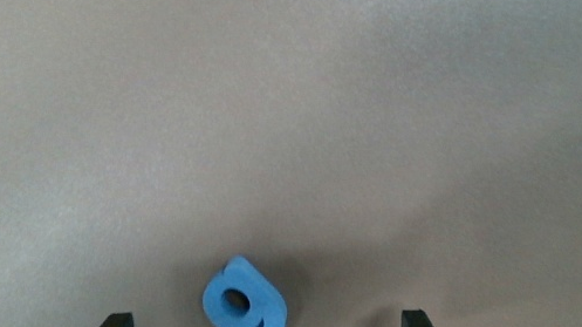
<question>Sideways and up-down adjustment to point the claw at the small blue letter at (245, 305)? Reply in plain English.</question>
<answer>0.009 meters left and 0.001 meters up in the gripper frame.</answer>
